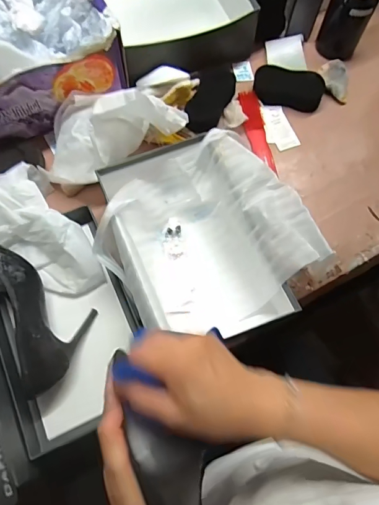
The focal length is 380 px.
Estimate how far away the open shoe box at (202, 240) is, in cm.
54.2
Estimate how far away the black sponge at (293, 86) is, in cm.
69.2
